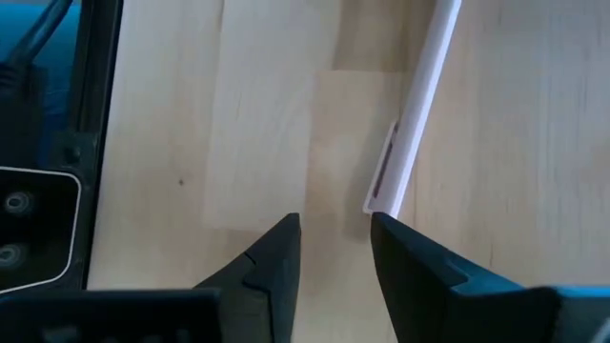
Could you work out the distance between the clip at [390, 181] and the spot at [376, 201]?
Around 0.4 in.
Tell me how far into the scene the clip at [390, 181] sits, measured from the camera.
The camera is 4.8 in from the clip at [390, 181].
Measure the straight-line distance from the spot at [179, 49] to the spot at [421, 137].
roughly 4.5 in
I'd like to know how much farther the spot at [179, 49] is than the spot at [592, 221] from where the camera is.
1.2 in farther.
